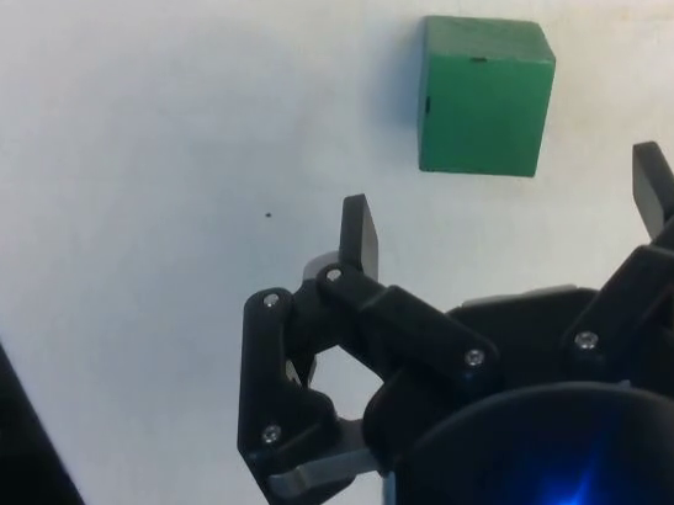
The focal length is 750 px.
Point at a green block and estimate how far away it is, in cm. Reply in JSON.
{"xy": [483, 95], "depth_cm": 29.0}
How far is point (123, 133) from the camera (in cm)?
35.5
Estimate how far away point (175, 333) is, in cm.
42.4
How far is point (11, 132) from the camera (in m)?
0.35
